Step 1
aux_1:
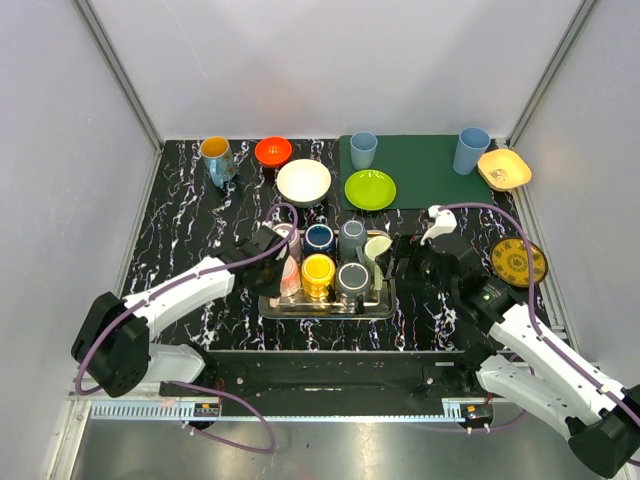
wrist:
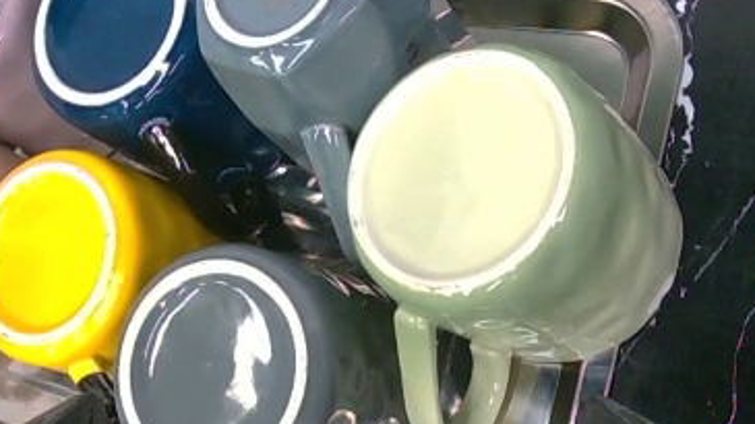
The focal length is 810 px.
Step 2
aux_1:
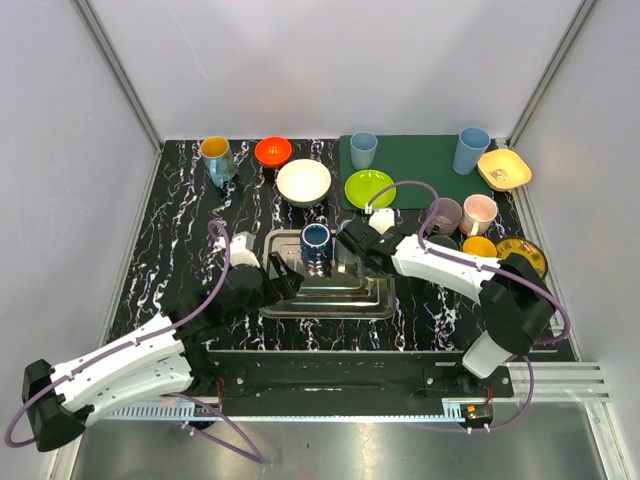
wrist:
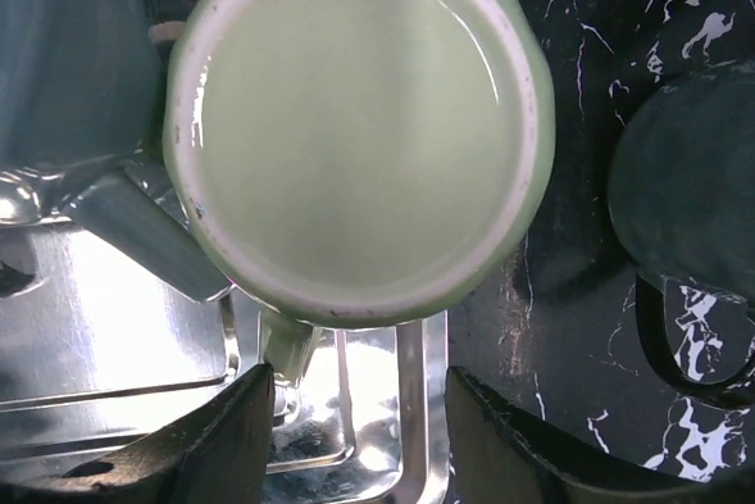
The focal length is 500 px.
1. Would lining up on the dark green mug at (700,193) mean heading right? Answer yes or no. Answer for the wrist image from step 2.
yes
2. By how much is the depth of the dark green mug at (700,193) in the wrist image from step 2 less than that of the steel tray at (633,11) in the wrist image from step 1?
148 mm
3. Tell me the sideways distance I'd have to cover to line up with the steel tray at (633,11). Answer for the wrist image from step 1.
109 mm right
